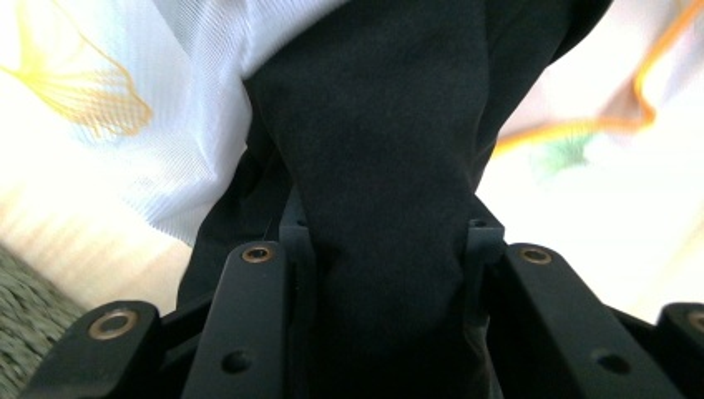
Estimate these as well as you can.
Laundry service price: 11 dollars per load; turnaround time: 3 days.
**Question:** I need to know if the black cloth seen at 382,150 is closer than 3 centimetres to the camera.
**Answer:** no

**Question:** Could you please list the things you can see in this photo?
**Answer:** I can see a black cloth between the gripper's dark jaws, a white textured fabric with a yellow design, a pale fabric with an orange line, a light wood-like surface and a patch of grey-green woven material.

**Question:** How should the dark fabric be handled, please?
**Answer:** Grip gently and avoid snagging it.

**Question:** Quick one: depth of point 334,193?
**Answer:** The picture puts point 334,193 at a depth of 8.1 centimetres.

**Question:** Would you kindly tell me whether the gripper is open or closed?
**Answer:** The gripper is open, with its jaws apart and fabric between them.

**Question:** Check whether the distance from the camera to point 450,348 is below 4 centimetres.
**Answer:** no

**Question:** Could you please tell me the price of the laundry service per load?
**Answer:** The laundry service costs 11 dollars per load.

